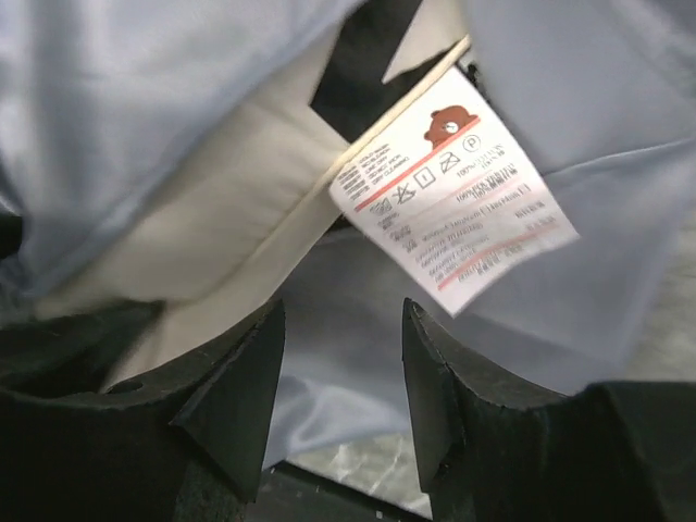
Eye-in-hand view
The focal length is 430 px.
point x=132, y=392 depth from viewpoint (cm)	7
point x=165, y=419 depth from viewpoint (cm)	6
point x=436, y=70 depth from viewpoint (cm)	14
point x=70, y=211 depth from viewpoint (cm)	14
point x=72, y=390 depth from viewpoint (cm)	13
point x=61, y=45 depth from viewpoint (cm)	12
